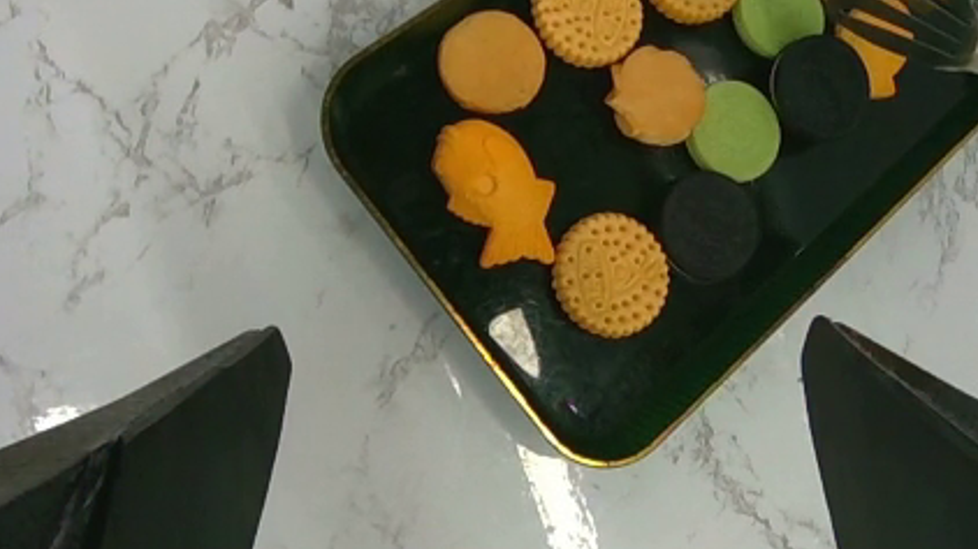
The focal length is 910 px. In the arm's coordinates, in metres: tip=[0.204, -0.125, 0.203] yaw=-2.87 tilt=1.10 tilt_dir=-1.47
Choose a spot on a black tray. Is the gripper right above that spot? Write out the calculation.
Black tray: pixel (608, 399)
Going straight down, the gripper lands at: (378, 386)
Offset right in the picture ≈ 0.090 m
Offset up in the picture ≈ -0.005 m
Picture right, in the arm's axes = (cos(yaw), sin(yaw)) = (cos(-2.87), sin(-2.87)) = (-0.963, -0.268)
Picture up, in the arm's axes = (-sin(yaw), cos(yaw)) = (0.268, -0.963)
Move = offset right × picture right + offset up × picture up = 0.090 × (-0.963, -0.268) + (-0.005) × (0.268, -0.963) = (-0.088, -0.019) m
Goal = tip + move = (0.204, -0.125) + (-0.088, -0.019) = (0.116, -0.144) m
Distance to move = √((-0.088)² + (-0.019)²) = 0.090 m
Lined up (within 0.02 m)? 0.090 ≥ 0.02, so no
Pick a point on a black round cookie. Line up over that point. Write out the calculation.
Black round cookie: pixel (710, 218)
Going straight down, the gripper lands at: (378, 386)
Offset right in the picture ≈ 0.130 m
Offset up in the picture ≈ 0.067 m
Picture right, in the arm's axes = (cos(yaw), sin(yaw)) = (cos(-2.87), sin(-2.87)) = (-0.963, -0.268)
Picture up, in the arm's axes = (-sin(yaw), cos(yaw)) = (0.268, -0.963)
Move = offset right × picture right + offset up × picture up = 0.130 × (-0.963, -0.268) + 0.067 × (0.268, -0.963) = (-0.107, -0.099) m
Goal = tip + move = (0.204, -0.125) + (-0.107, -0.099) = (0.097, -0.224) m
Distance to move = √((-0.107)² + (-0.099)²) = 0.146 m
Lined up already (within 0.02 m)? 0.146 ≥ 0.02, so no
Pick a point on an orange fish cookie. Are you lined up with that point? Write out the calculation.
Orange fish cookie: pixel (483, 167)
Going straight down, the gripper lands at: (378, 386)
Offset right in the picture ≈ 0.033 m
Offset up in the picture ≈ 0.079 m
Picture right, in the arm's axes = (cos(yaw), sin(yaw)) = (cos(-2.87), sin(-2.87)) = (-0.963, -0.268)
Picture up, in the arm's axes = (-sin(yaw), cos(yaw)) = (0.268, -0.963)
Move = offset right × picture right + offset up × picture up = 0.033 × (-0.963, -0.268) + 0.079 × (0.268, -0.963) = (-0.011, -0.085) m
Goal = tip + move = (0.204, -0.125) + (-0.011, -0.085) = (0.193, -0.210) m
Distance to move = √((-0.011)² + (-0.085)²) = 0.086 m
Lined up (within 0.02 m)? 0.086 ≥ 0.02, so no
